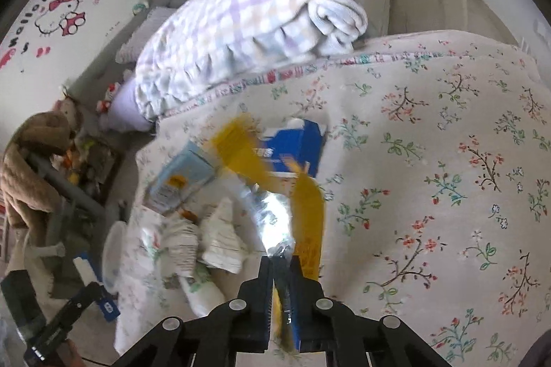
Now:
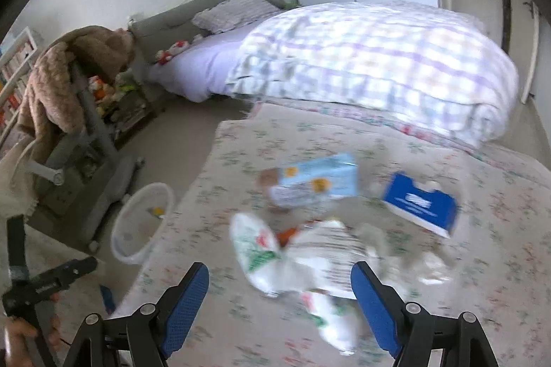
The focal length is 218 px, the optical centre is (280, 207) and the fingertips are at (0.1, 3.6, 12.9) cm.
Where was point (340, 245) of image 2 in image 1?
[174, 232]
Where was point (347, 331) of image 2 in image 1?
[202, 305]
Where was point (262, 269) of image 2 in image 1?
[155, 265]
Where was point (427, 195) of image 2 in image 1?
[270, 142]
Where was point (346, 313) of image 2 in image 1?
[200, 289]
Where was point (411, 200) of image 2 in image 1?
[258, 154]
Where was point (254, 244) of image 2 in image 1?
[153, 247]
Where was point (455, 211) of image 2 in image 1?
[323, 141]
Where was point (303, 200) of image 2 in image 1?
[175, 199]
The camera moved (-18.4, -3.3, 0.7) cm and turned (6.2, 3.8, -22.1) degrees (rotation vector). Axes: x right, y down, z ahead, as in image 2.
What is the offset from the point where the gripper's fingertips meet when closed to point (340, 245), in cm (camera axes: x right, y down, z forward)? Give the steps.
In image 1: (174, 232)
Lens distortion: too large to triangulate
Depth ≈ 18.9 cm
Right of the camera ≈ 5.4 cm
Down from the camera ≈ 3.4 cm
Offset = (right, down, depth) - fingertips = (5.4, 3.4, 18.9) - (0.1, 3.6, 12.9) = (5.3, -0.2, 6.0) cm
Between the fingers? no
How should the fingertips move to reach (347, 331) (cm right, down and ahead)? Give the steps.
In image 1: (202, 305)
Lens distortion: too large to triangulate
Depth ≈ 16.6 cm
Right of the camera ≈ 6.0 cm
Down from the camera ≈ 11.2 cm
Offset = (right, down, depth) - fingertips = (6.0, 11.2, 16.6) - (0.1, 3.6, 12.9) = (5.9, 7.6, 3.7) cm
Between the fingers? no
